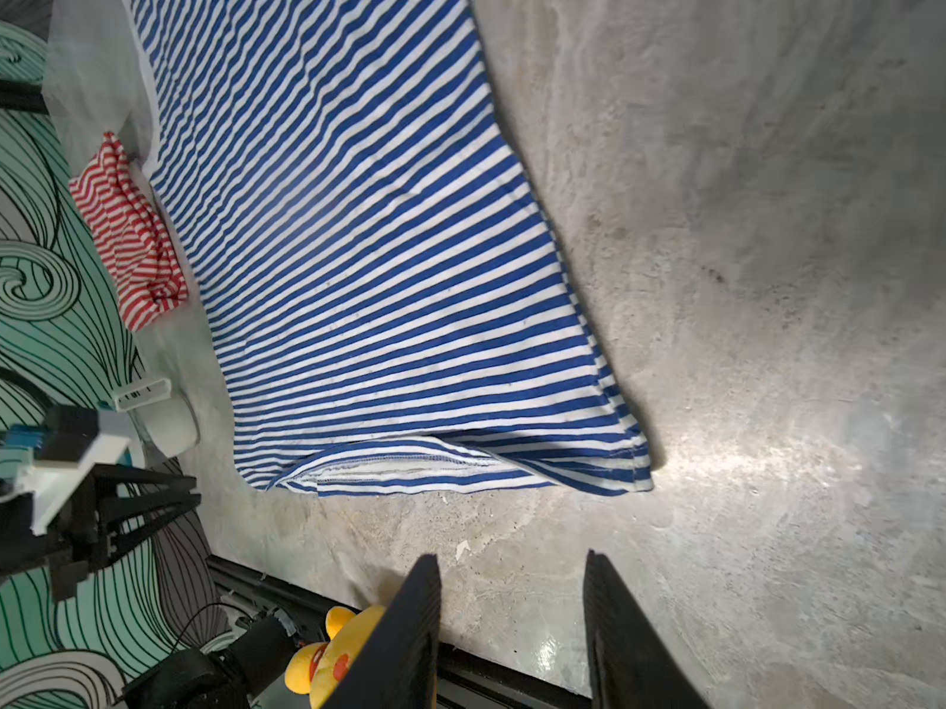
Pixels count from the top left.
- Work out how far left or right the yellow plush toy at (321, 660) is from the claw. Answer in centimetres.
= left by 2.9
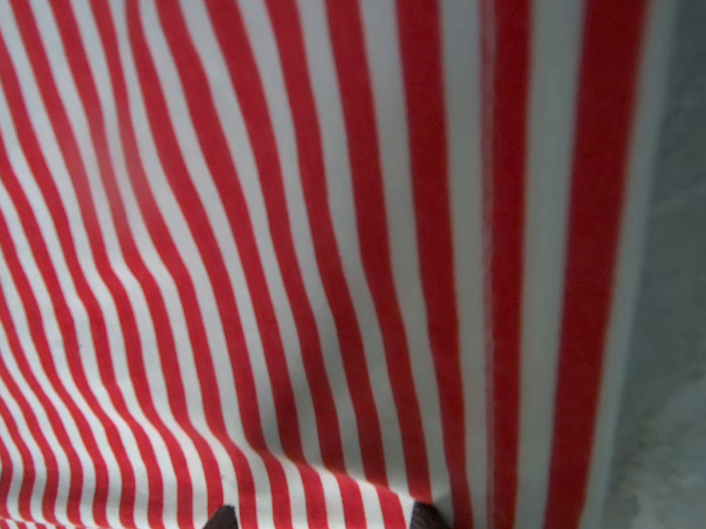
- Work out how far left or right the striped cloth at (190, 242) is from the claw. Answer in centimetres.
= left by 2.7
